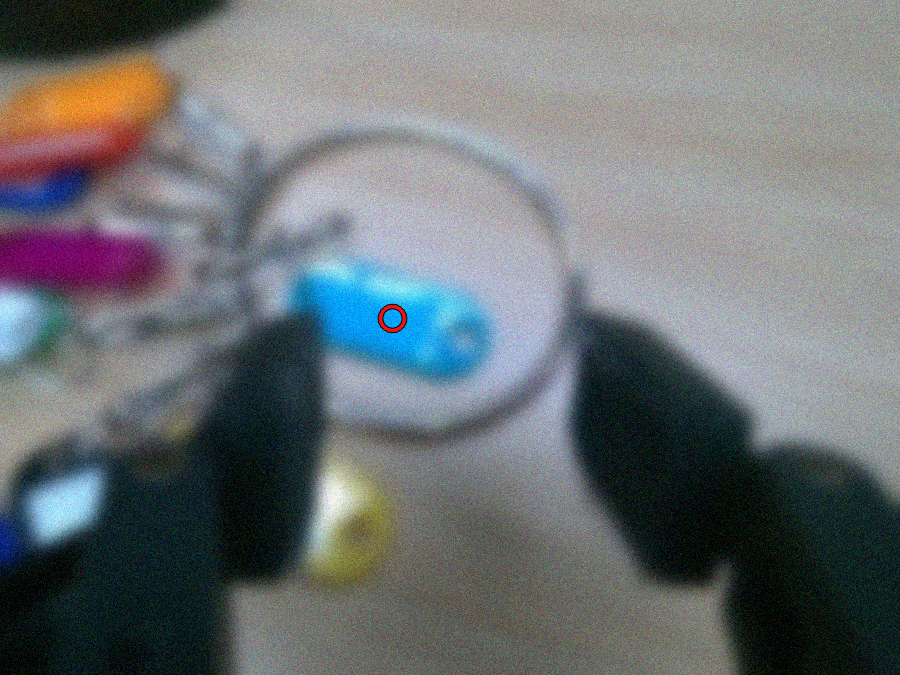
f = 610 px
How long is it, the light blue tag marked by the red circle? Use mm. 48 mm.
